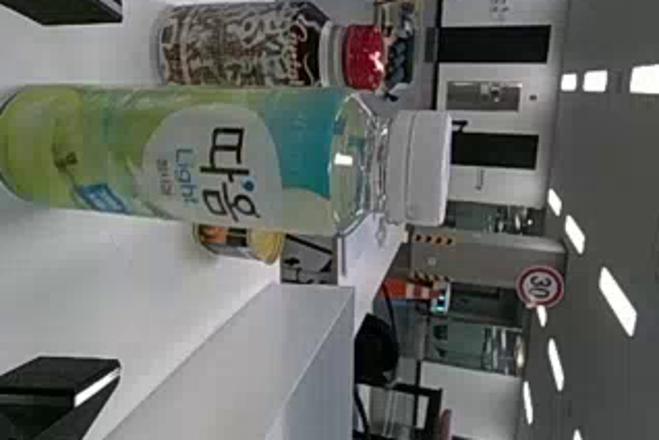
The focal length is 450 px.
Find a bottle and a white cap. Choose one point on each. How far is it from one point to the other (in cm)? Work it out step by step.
Bottle: pixel (282, 160), depth ≈ 14.7 cm
White cap: pixel (417, 183), depth ≈ 15.0 cm
Offset across the image ≈ 4.5 cm
Depth offset = 15.0 - 14.7 = 0.3 cm
Distance = sqrt(offset across the image^2 + depth offset^2) = sqrt(4.5^2 + 0.3^2) = 4.5 cm
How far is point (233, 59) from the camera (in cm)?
25.5
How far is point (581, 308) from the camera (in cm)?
617.6
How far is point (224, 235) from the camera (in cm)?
32.0
